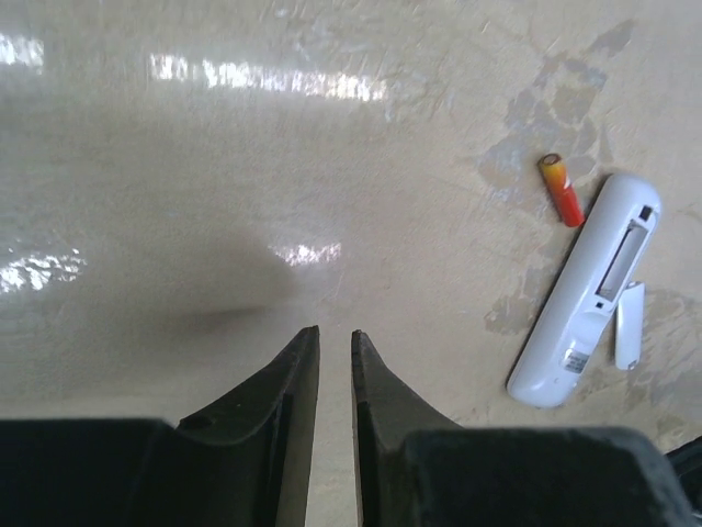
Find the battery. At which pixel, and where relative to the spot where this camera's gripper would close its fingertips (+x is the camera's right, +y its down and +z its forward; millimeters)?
(561, 189), offset (110, -63, 65)

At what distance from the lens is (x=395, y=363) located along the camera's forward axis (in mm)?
209

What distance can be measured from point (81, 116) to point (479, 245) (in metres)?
0.170

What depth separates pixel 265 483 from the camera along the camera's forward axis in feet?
0.191

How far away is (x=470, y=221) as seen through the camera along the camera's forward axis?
0.204m

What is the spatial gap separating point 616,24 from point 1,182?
0.265m

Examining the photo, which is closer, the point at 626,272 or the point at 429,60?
the point at 429,60

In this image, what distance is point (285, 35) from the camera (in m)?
0.143

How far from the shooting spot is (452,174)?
0.628 feet

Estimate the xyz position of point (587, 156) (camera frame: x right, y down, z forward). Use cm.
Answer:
(12.3, -5.9, 22.8)

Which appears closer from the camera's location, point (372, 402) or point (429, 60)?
point (372, 402)

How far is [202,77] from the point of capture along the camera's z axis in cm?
13.6

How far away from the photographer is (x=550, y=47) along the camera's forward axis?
195 mm

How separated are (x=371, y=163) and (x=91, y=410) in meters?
0.138

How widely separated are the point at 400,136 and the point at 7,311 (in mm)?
149

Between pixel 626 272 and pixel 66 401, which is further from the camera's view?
pixel 626 272

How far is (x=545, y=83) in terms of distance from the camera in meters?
0.201

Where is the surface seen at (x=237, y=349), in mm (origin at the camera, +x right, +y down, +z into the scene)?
(-48, 33, 169)
